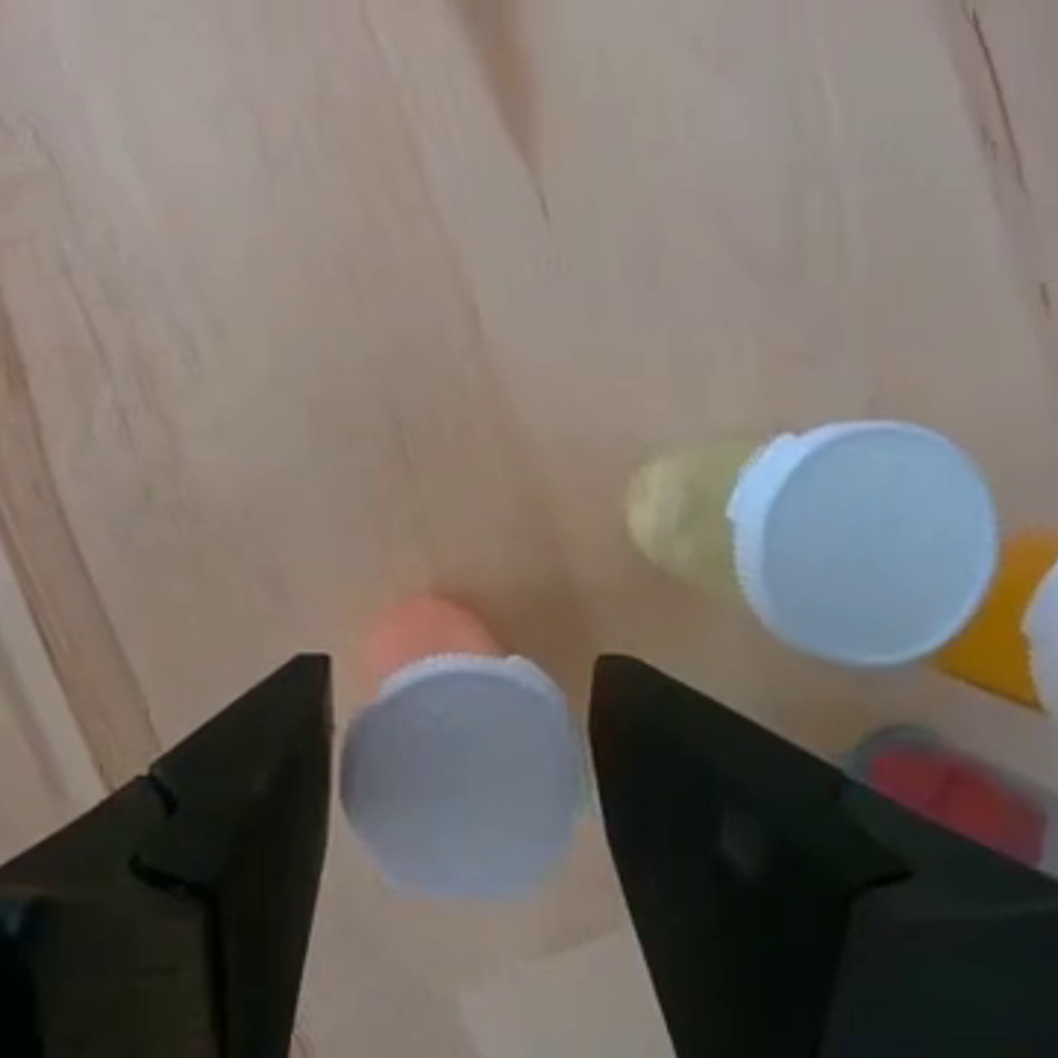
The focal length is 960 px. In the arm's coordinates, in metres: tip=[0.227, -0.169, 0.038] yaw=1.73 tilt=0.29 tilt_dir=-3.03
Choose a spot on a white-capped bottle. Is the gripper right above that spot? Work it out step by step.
White-capped bottle: at (459, 771)
Spot straight below the gripper: (479, 702)
Offset right in the picture ≈ -0.003 m
Offset up in the picture ≈ -0.005 m
Picture right, in the arm's axes = (cos(yaw), sin(yaw)) = (cos(1.73), sin(1.73)) = (-0.159, 0.987)
Picture up, in the arm's axes = (-sin(yaw), cos(yaw)) = (-0.987, -0.159)
Move = offset right * picture right + offset up * picture up = -0.003 * (-0.159, 0.987) + (-0.005) * (-0.987, -0.159) = (0.005, -0.002) m
Goal = tip + move = (0.227, -0.169) + (0.005, -0.002) = (0.232, -0.171) m
Distance to move = sqrt(0.005^2 + (-0.002)^2) = 0.005 m
Lined up (within 0.02 m)? 0.005 < 0.02, so yes
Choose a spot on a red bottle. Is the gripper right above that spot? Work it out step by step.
Red bottle: at (965, 794)
Spot straight below the gripper: (479, 702)
Offset right in the picture ≈ 0.083 m
Offset up in the picture ≈ -0.025 m
Picture right, in the arm's axes = (cos(yaw), sin(yaw)) = (cos(1.73), sin(1.73)) = (-0.159, 0.987)
Picture up, in the arm's axes = (-sin(yaw), cos(yaw)) = (-0.987, -0.159)
Move = offset right * picture right + offset up * picture up = 0.083 * (-0.159, 0.987) + (-0.025) * (-0.987, -0.159) = (0.011, 0.086) m
Goal = tip + move = (0.227, -0.169) + (0.011, 0.086) = (0.238, -0.083) m
Distance to move = sqrt(0.011^2 + 0.086^2) = 0.087 m
Lined up (within 0.02 m)? 0.087 >= 0.02, so no
